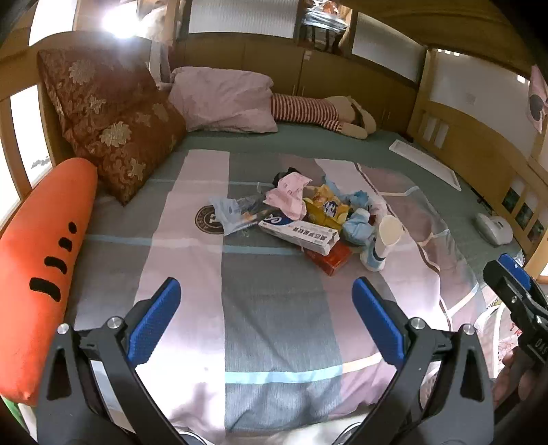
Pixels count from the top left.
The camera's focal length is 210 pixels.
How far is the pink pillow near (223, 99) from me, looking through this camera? Estimated at 757 mm.
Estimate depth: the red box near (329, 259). Estimated at 320 mm.
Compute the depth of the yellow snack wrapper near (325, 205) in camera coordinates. Estimated at 404 mm.
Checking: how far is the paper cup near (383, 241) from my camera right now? Maybe 285 mm.
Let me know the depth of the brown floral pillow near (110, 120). Maybe 339 mm.
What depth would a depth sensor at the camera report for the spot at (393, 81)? 1139 mm, roughly.
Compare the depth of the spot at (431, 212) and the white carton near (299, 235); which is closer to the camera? The white carton near (299, 235), by the look of it.
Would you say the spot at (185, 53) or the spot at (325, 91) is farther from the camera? I think the spot at (325, 91).
